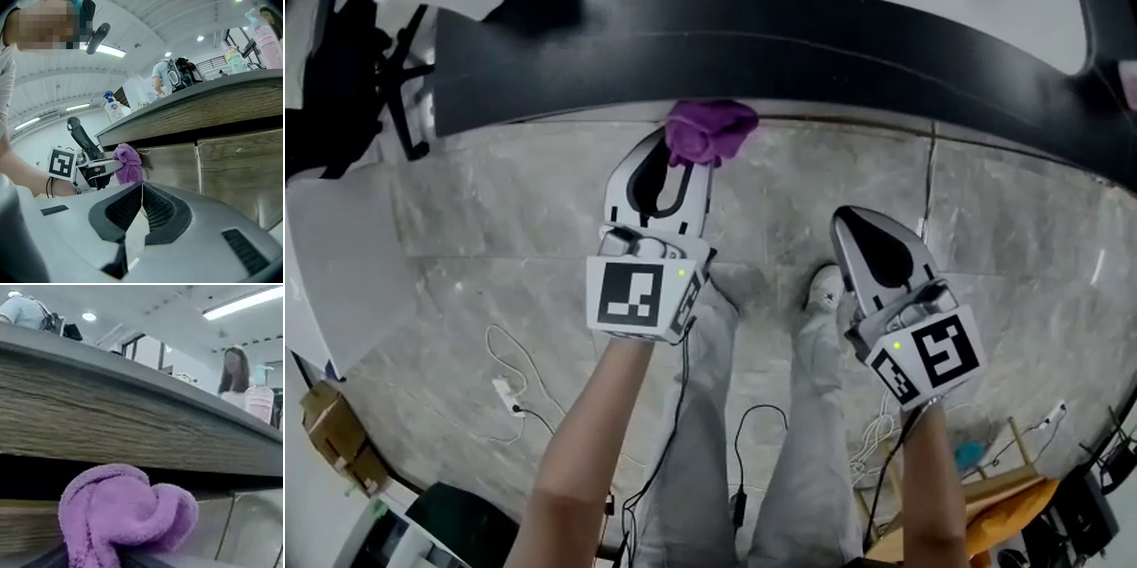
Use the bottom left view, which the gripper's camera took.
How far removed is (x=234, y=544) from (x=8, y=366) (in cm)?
32.4

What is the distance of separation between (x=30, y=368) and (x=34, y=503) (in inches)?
2.96

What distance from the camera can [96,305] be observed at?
2883 mm

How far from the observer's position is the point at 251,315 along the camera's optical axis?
9.967 ft

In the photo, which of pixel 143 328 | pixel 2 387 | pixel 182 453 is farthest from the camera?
pixel 143 328

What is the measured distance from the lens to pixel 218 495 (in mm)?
222

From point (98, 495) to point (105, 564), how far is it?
0.033 metres

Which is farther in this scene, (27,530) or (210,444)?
(210,444)

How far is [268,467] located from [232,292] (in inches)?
123.74

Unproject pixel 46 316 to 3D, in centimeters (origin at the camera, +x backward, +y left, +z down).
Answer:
(-88.3, 44.1, -56.0)

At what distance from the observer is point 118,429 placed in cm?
12.5

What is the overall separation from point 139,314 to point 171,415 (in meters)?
3.737

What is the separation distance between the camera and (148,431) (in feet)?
0.461

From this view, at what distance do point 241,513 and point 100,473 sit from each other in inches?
9.22

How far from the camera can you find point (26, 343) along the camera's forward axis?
0.088m

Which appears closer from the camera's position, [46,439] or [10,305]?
[46,439]

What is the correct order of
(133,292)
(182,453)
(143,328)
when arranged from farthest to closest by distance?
(143,328) > (133,292) > (182,453)

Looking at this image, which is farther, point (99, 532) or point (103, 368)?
point (103, 368)

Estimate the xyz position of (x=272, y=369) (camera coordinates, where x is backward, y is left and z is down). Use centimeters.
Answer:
(-373.4, -251.9, -108.5)

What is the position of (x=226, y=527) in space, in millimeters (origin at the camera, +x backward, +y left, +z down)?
(-233, -108, 119)

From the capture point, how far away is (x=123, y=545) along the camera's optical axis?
88mm

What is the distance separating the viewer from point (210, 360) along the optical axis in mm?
4646

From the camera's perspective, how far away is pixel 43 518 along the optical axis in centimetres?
9.8
